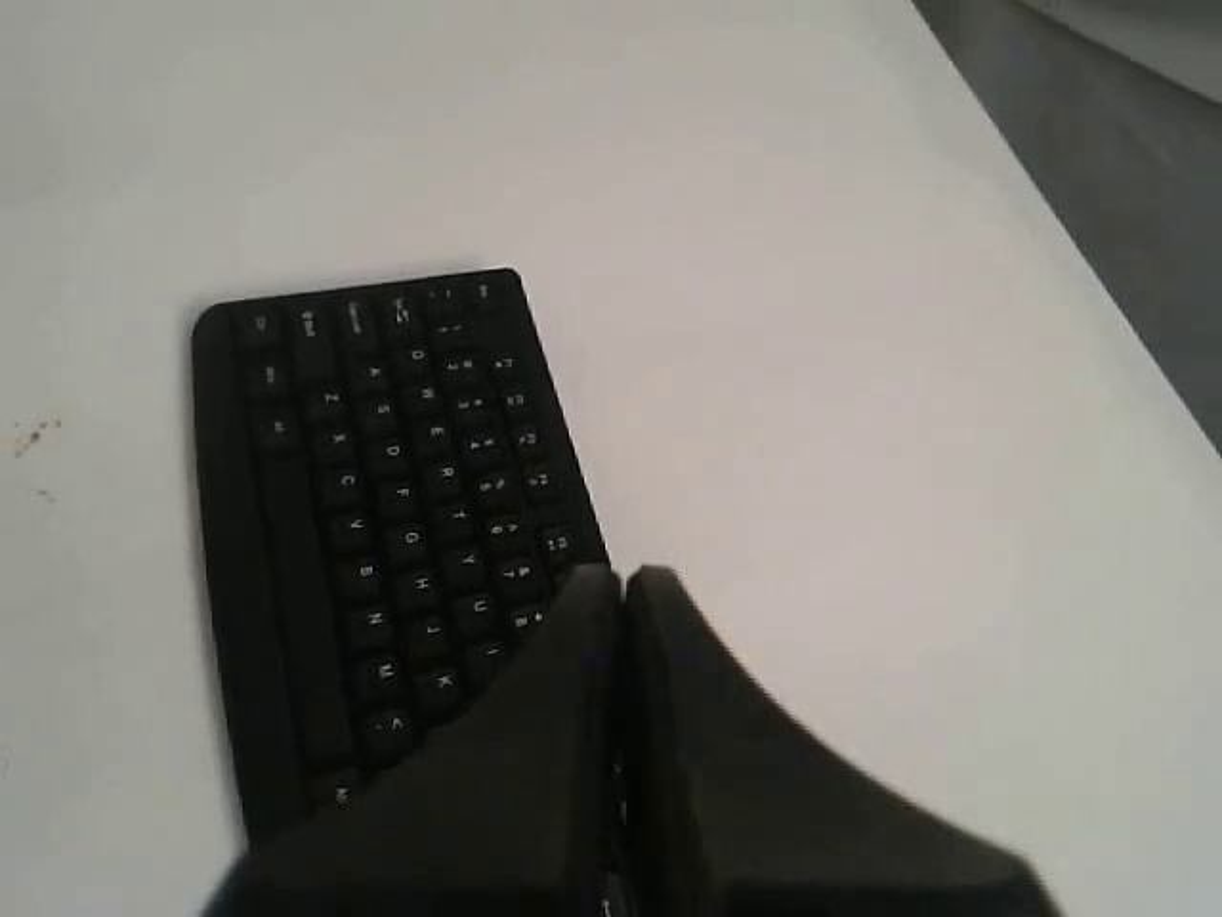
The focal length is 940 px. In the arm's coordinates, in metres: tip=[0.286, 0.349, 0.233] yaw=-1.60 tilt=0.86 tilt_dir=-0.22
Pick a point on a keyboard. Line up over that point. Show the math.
Keyboard: pixel (396, 514)
Where the gripper would land: (445, 832)
Gap right in the image: about -0.031 m
Gap up in the image: about 0.110 m
Image right, in the arm's axes = (cos(yaw), sin(yaw)) = (cos(-1.60), sin(-1.60)) = (-0.029, -1.000)
Image up, in the arm's axes = (-sin(yaw), cos(yaw)) = (1.000, -0.029)
Move = gap right * image right + gap up * image up = -0.031 * (-0.029, -1.000) + 0.110 * (1.000, -0.029) = (0.111, 0.028) m
Goal = tip + move = (0.286, 0.349) + (0.111, 0.028) = (0.397, 0.377) m
Distance to move = sqrt(0.111^2 + 0.028^2) = 0.114 m
Lined up to begin with (within 0.02 m)? 0.114 >= 0.02, so no
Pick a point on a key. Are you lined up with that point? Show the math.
Key: pixel (367, 629)
Where the gripper would land: (445, 832)
Gap right in the image: about -0.036 m
Gap up in the image: about 0.065 m
Image right, in the arm's axes = (cos(yaw), sin(yaw)) = (cos(-1.60), sin(-1.60)) = (-0.029, -1.000)
Image up, in the arm's axes = (-sin(yaw), cos(yaw)) = (1.000, -0.029)
Move = gap right * image right + gap up * image up = -0.036 * (-0.029, -1.000) + 0.065 * (1.000, -0.029) = (0.066, 0.034) m
Goal = tip + move = (0.286, 0.349) + (0.066, 0.034) = (0.352, 0.383) m
Distance to move = sqrt(0.066^2 + 0.034^2) = 0.074 m
Lined up (within 0.02 m)? 0.074 >= 0.02, so no
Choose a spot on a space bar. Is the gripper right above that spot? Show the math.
Space bar: pixel (308, 619)
Where the gripper would land: (445, 832)
Gap right in the image: about -0.057 m
Gap up in the image: about 0.067 m
Image right, in the arm's axes = (cos(yaw), sin(yaw)) = (cos(-1.60), sin(-1.60)) = (-0.029, -1.000)
Image up, in the arm's axes = (-sin(yaw), cos(yaw)) = (1.000, -0.029)
Move = gap right * image right + gap up * image up = -0.057 * (-0.029, -1.000) + 0.067 * (1.000, -0.029) = (0.069, 0.055) m
Goal = tip + move = (0.286, 0.349) + (0.069, 0.055) = (0.355, 0.404) m
Distance to move = sqrt(0.069^2 + 0.055^2) = 0.088 m
Lined up (within 0.02 m)? 0.088 >= 0.02, so no
